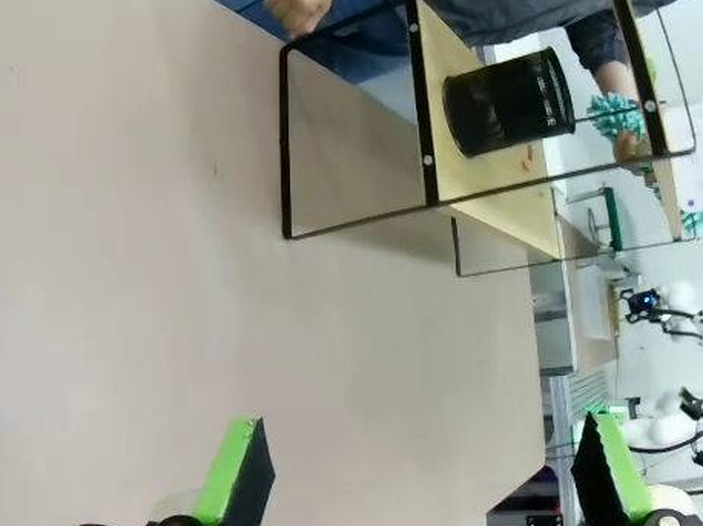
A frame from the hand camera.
Q: The point at (243,241) and the point at (80,22): distance? (in mm) A rough figure will do. Use a full sentence.
A: In the real scene, the point at (243,241) and the point at (80,22) are separated by 229 millimeters, point to point.
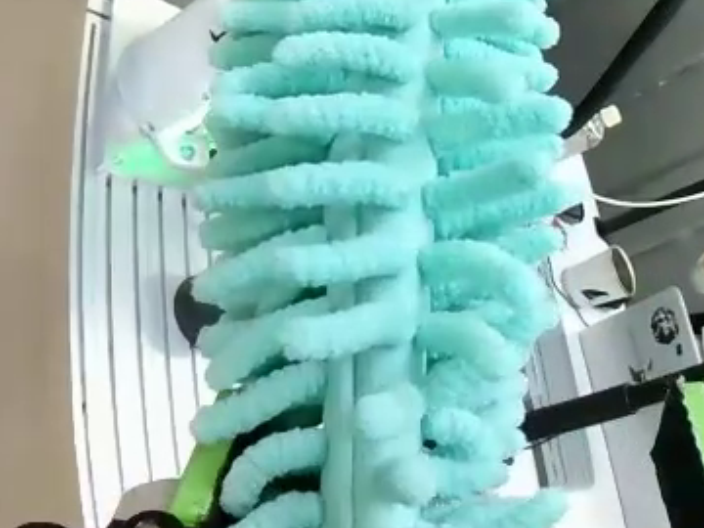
Q: The point at (85,83) and the point at (511,118): distance? (in mm) A rough figure will do. Use a full sentence.
A: In the real scene, the point at (85,83) and the point at (511,118) are separated by 623 millimeters, point to point.
